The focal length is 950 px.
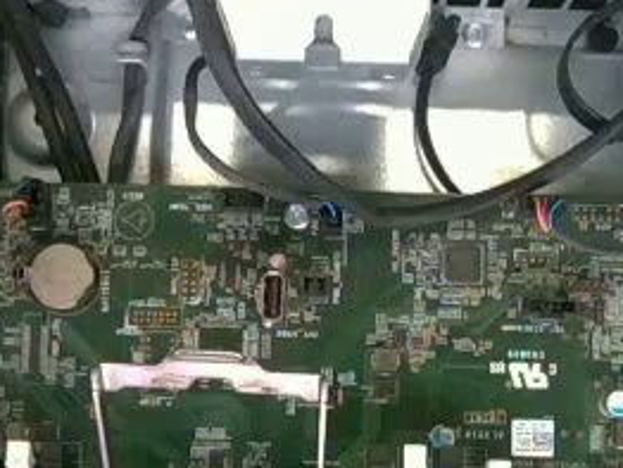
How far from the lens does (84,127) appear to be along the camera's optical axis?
320mm

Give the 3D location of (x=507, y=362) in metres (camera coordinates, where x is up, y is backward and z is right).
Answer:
(-0.039, -0.286, 0.060)

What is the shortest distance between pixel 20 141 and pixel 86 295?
0.064m

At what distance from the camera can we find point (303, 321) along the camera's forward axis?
0.289m

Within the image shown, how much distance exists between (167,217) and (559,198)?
11.9cm

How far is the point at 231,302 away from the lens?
0.291m

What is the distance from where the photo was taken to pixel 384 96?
12.45 inches

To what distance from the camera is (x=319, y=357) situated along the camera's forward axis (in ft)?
0.941

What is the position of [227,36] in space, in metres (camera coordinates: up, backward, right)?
(0.044, -0.225, -0.019)

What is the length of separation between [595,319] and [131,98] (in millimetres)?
165

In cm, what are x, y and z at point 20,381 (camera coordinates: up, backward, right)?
(-4.5, -28.7, -8.9)

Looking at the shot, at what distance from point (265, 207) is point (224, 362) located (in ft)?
0.162

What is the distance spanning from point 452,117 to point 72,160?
0.405ft

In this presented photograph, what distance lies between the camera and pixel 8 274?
0.294 m

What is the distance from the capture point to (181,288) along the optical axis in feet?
0.958

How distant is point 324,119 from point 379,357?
0.082 metres

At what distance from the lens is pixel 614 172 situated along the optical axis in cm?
30.8

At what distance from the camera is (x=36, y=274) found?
0.944ft
